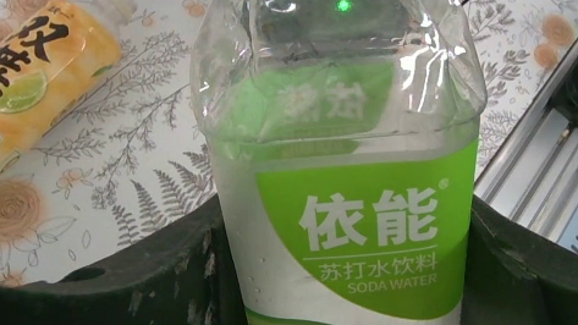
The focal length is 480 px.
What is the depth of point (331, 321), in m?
0.10
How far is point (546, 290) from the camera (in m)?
0.06
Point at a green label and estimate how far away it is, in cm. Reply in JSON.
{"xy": [378, 230], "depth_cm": 9.0}
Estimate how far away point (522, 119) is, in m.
0.47
